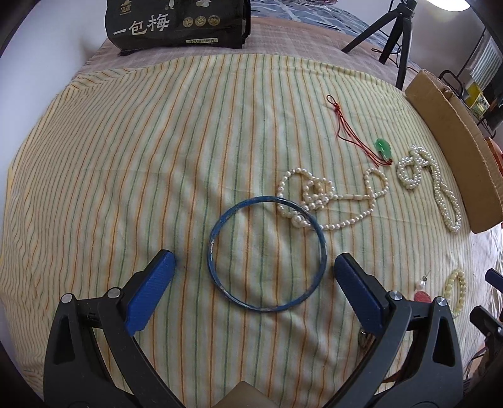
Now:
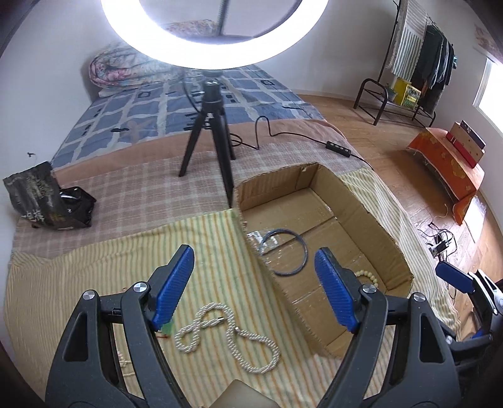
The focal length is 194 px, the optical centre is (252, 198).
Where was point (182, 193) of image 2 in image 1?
[355, 61]
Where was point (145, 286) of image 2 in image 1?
on the gripper
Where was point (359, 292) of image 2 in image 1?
on the gripper
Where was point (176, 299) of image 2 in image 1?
on the gripper
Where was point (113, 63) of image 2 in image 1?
out of view
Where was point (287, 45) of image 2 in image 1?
out of view
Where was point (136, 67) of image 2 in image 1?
out of view
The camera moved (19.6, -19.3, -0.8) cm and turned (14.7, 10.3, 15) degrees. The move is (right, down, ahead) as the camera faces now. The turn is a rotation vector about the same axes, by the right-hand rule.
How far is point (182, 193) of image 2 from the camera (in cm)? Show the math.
In image 1: (355, 61)
Lens distortion: too large to triangulate
Estimated depth ~ 33.0 cm
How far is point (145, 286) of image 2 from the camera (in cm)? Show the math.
In image 1: it moves with the camera, so can't triangulate
Estimated depth ~ 6.8 cm
